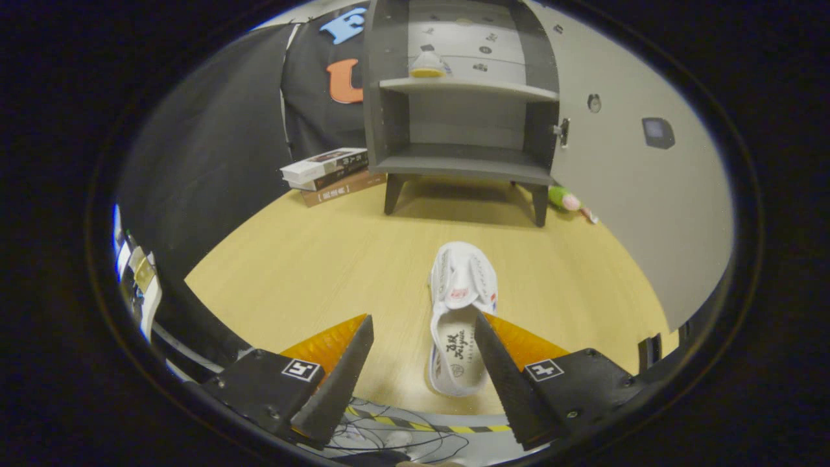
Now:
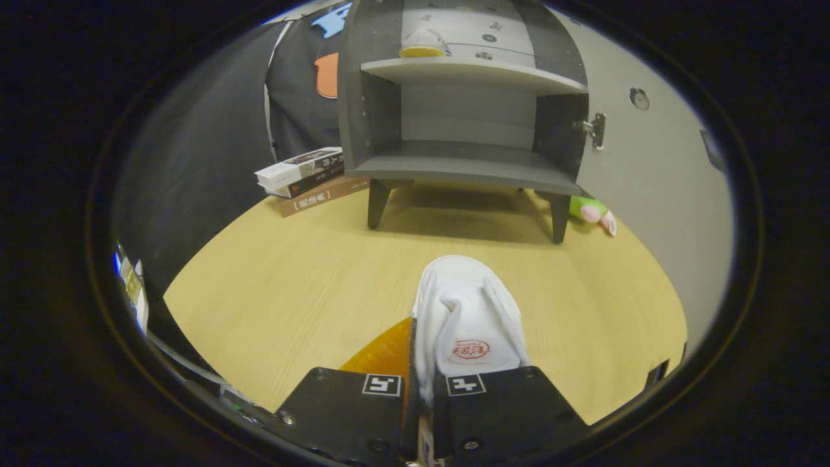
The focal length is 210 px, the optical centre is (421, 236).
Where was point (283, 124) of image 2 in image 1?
[298, 125]
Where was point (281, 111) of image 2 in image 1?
[296, 113]
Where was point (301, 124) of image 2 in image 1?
[315, 126]
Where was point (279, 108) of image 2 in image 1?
[294, 110]
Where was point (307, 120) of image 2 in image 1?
[322, 122]
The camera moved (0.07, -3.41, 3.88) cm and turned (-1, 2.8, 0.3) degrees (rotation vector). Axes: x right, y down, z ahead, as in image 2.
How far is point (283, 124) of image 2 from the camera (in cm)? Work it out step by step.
Match in image 1: (298, 125)
Lens distortion: too large to triangulate
Estimated depth ≈ 62.5 cm
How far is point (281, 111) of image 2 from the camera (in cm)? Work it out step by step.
Match in image 1: (296, 113)
Lens distortion: too large to triangulate
Estimated depth ≈ 58.4 cm
